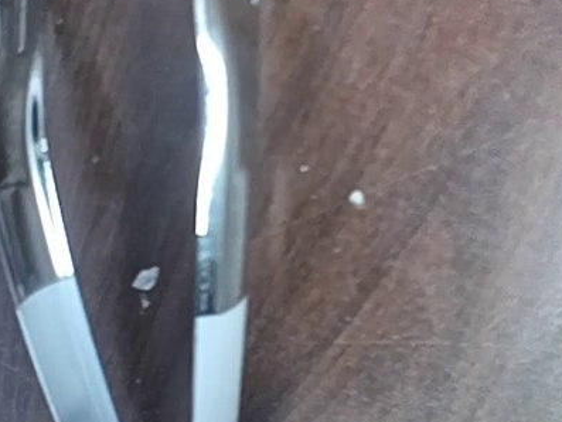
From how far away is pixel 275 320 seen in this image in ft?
0.364

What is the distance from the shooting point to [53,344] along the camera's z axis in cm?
12.4

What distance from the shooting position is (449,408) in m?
0.108

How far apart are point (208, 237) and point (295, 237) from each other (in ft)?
0.066

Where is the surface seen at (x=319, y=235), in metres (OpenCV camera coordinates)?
(0.008, 0.005, 0.106)

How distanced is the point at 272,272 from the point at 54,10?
8.7cm

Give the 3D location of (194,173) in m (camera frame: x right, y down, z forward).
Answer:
(-0.020, -0.009, 0.108)

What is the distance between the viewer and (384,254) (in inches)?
4.10

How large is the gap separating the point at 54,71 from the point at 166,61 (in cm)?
3.2

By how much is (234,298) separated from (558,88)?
0.292ft

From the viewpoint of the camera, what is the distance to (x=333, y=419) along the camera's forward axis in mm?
113

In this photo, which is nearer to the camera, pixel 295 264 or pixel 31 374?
pixel 295 264

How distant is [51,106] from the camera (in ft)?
0.366

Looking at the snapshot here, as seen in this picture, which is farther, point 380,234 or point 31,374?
point 31,374

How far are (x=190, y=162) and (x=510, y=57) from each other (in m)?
0.076

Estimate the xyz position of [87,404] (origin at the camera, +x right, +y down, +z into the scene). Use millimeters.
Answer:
(-57, 58, 126)

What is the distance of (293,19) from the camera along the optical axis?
0.099 metres

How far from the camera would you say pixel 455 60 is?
95 millimetres

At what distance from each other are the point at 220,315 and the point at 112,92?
60 millimetres

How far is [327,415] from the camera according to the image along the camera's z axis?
11.3 cm
